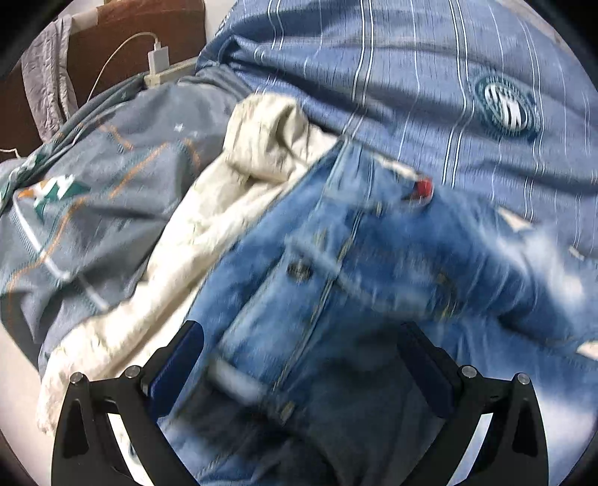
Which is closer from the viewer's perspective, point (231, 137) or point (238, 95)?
point (231, 137)

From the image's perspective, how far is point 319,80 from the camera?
25.5cm

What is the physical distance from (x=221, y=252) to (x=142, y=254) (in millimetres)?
81

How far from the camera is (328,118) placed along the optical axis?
0.290m

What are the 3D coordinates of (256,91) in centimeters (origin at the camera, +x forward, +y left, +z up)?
(29.2, 6.5, 26.4)

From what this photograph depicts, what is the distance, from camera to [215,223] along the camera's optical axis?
0.662 ft

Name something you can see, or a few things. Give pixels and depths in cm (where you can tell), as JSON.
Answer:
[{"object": "blue plaid duvet", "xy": [373, 75], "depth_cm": 22.9}, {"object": "cream leaf-print sheet", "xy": [209, 239], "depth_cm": 18.7}, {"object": "jeans", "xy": [366, 284]}]

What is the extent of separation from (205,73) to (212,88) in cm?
6.2

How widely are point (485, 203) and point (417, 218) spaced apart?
4.86 inches

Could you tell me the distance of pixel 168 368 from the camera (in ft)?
0.225

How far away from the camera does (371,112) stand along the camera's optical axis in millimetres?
273

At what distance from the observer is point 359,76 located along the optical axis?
0.761ft

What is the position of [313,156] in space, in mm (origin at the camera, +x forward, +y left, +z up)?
(266, -19, 126)

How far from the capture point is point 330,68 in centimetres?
23.8

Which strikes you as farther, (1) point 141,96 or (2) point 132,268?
(1) point 141,96

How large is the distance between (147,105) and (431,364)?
397 mm

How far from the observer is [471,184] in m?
0.245

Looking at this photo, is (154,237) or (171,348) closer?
(171,348)
